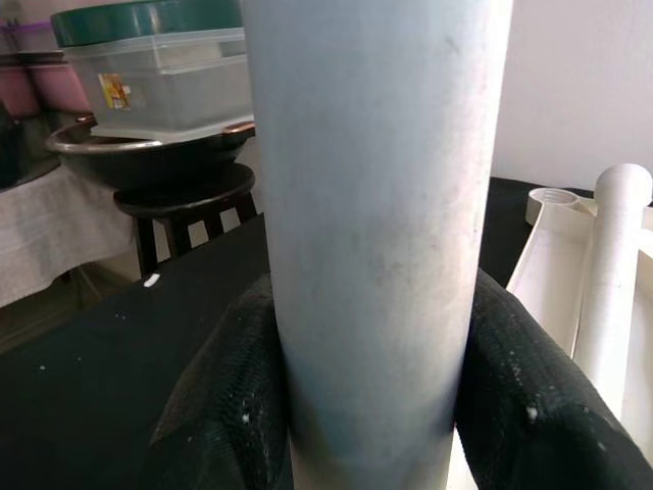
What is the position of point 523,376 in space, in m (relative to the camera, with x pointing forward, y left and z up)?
(0.059, -0.028, -0.020)

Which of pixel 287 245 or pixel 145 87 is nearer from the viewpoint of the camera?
pixel 287 245

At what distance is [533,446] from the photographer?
5.6 cm

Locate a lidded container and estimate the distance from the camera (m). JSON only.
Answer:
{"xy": [163, 71], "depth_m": 0.558}

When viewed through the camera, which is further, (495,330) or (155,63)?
(155,63)

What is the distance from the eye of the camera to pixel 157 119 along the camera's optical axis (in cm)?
61.1

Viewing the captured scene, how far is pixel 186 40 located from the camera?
1.839 feet

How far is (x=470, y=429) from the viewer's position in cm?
6.7

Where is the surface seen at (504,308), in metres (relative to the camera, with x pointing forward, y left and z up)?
(0.068, -0.029, -0.012)

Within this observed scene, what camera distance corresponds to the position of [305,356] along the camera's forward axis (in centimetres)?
6.5

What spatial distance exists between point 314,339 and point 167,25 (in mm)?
597

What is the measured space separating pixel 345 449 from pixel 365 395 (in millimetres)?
12

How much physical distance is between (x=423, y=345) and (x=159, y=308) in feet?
1.239

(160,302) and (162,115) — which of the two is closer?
(160,302)

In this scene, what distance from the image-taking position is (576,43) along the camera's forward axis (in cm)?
52.1

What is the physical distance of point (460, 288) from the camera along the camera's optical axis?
2.38 inches

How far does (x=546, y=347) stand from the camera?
0.062 meters
